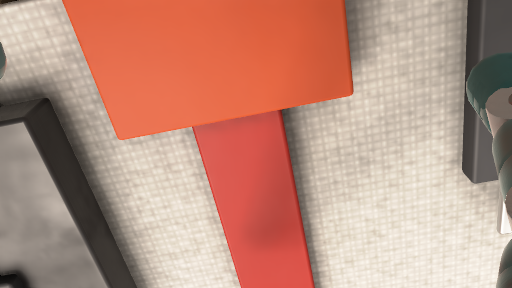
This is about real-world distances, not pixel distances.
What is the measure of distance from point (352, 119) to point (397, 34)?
0.04m

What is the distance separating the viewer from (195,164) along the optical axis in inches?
8.07

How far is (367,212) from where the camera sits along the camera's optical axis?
8.70 inches

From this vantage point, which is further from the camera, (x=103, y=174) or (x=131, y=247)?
(x=131, y=247)

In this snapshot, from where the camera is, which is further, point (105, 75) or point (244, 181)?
point (244, 181)

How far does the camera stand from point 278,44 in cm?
15.8

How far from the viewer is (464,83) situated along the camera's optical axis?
0.617 ft

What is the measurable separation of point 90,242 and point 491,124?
0.572ft

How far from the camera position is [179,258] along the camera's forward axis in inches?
9.18

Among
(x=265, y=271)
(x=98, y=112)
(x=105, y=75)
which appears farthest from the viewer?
(x=265, y=271)

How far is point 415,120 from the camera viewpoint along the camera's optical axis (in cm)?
19.6

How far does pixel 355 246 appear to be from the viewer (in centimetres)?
23.2

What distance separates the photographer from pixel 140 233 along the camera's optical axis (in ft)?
0.74

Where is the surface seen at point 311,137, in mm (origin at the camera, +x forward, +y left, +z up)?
(199, -26, 3)

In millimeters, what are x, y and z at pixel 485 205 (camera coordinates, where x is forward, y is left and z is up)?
(220, -121, -32)

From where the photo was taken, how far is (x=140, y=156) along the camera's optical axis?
7.97 inches

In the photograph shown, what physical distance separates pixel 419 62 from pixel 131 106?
0.407 ft

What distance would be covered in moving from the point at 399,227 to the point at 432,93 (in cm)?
7.7

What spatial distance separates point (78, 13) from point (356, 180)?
0.14 metres

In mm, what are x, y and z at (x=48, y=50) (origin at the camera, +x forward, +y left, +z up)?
(177, 88, 40)

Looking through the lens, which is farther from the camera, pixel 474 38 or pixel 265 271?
pixel 265 271

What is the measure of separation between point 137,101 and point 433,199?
0.509ft

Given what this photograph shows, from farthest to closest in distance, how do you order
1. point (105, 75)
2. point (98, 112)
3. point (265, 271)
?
point (265, 271), point (98, 112), point (105, 75)
